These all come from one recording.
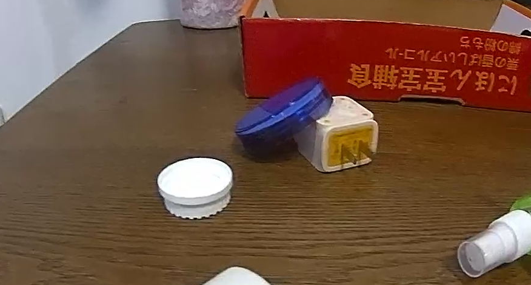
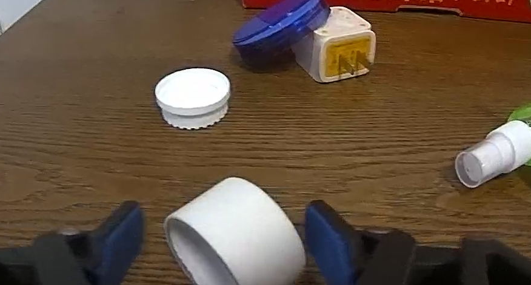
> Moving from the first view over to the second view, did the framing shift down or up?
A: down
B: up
A: down
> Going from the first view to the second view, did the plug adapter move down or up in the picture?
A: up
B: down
A: up
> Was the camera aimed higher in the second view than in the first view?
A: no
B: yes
A: no
